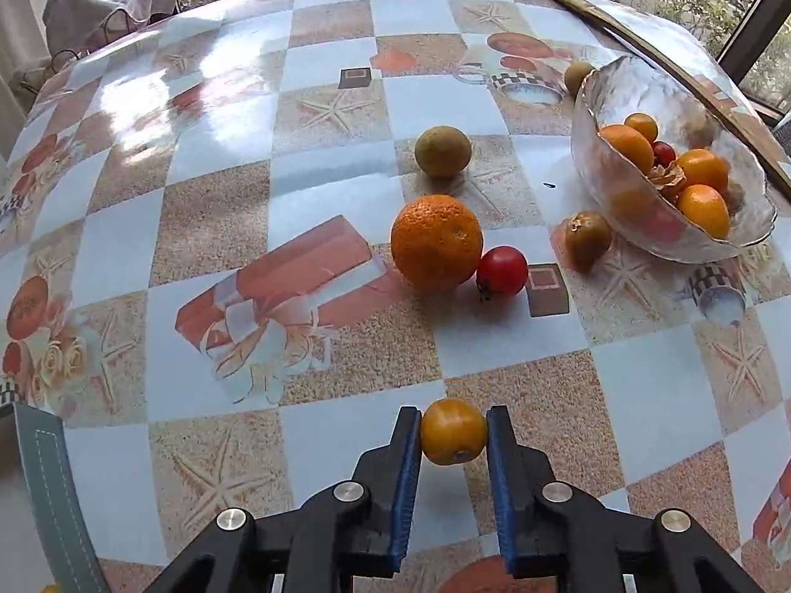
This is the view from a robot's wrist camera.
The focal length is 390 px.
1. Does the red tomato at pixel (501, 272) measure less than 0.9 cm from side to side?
no
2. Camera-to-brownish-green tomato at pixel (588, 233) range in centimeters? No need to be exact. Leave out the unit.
17
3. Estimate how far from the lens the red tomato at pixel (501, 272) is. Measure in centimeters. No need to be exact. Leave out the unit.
15
